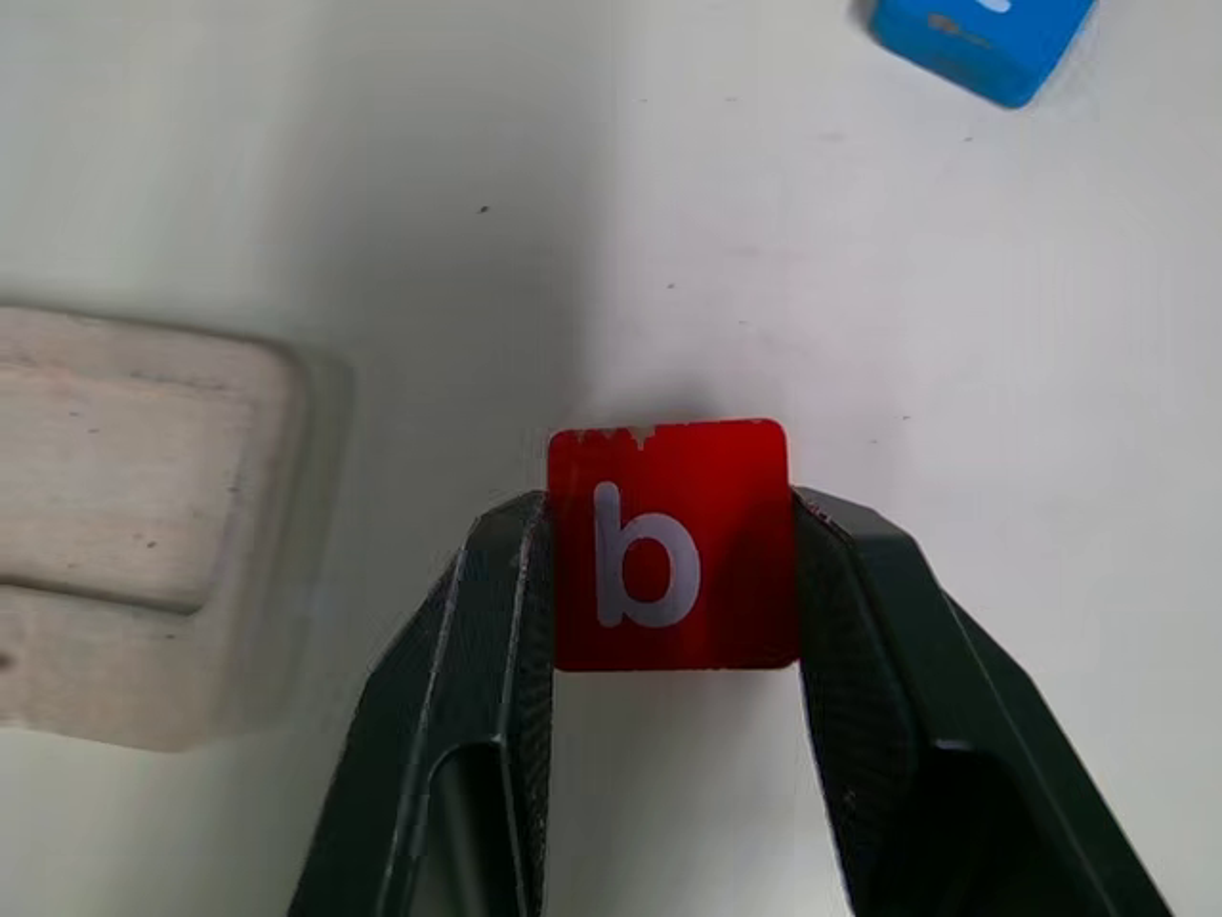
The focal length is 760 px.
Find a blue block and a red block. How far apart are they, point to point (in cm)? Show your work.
Blue block: at (999, 48), depth ≈ 12.6 cm
Red block: at (673, 516), depth ≈ 9.5 cm
Offset across the image ≈ 9.6 cm
Depth offset = 12.6 − 9.5 = 3.1 cm
Total distance = √(offset across the image² + depth offset²) = √(9.6² + 3.1²) = 10.1 cm
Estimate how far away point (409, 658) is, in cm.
6.7
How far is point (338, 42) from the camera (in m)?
0.15
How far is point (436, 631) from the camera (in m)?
0.07
